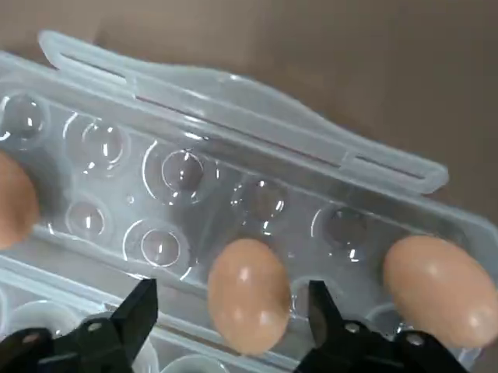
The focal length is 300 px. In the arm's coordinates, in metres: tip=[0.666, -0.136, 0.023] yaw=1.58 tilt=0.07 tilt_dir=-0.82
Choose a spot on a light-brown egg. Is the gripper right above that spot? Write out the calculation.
Light-brown egg: pixel (19, 210)
Going straight down, the gripper lands at: (234, 288)
Offset right in the picture: about -0.110 m
Offset up in the picture: about 0.041 m
Picture right, in the arm's axes = (cos(yaw), sin(yaw)) = (cos(1.58), sin(1.58)) = (-0.009, 1.000)
Picture up, in the arm's axes = (-sin(yaw), cos(yaw)) = (-1.000, -0.009)
Move = offset right * picture right + offset up * picture up = -0.110 * (-0.009, 1.000) + 0.041 * (-1.000, -0.009) = (-0.040, -0.110) m
Target = tip + move = (0.666, -0.136) + (-0.040, -0.110) = (0.626, -0.246) m
Length of the move = sqrt((-0.040)^2 + (-0.110)^2) = 0.117 m
Lined up (within 0.02 m)? 0.117 >= 0.02, so no
